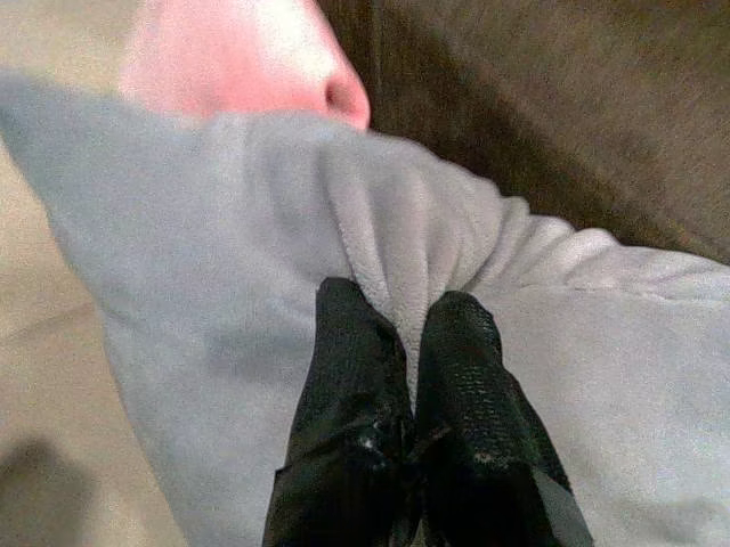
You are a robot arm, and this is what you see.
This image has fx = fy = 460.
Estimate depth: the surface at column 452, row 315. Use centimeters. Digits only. 7.6
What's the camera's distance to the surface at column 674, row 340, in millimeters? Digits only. 114
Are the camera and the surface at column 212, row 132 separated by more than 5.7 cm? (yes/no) yes
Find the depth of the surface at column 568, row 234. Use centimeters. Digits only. 13.7
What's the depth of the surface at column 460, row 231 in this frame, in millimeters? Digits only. 97
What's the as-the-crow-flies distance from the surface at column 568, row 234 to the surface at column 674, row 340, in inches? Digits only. 1.6
